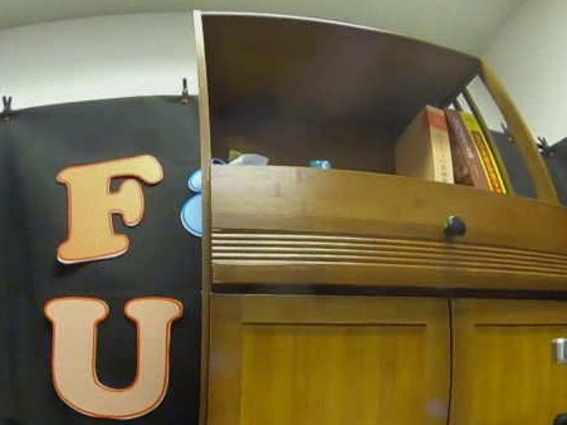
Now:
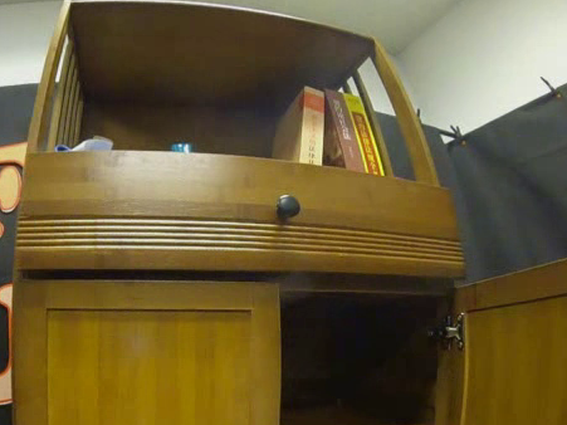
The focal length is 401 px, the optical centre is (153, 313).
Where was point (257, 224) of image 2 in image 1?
[429, 243]
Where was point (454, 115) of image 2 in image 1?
[537, 125]
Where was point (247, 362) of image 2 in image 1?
[421, 374]
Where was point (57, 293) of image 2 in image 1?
[252, 307]
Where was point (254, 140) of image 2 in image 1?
[378, 157]
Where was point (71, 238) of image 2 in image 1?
[268, 253]
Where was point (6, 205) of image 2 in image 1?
[131, 219]
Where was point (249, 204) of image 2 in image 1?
[420, 222]
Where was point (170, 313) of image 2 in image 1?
[359, 327]
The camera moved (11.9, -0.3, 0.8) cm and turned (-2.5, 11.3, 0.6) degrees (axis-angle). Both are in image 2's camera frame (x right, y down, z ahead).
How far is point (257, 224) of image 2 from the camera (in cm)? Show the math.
Match in image 1: (429, 243)
Lens distortion: too large to triangulate
Estimated depth ≈ 41.1 cm
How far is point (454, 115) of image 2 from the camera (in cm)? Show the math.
Match in image 1: (537, 125)
Lens distortion: too large to triangulate
Estimated depth ≈ 98.7 cm
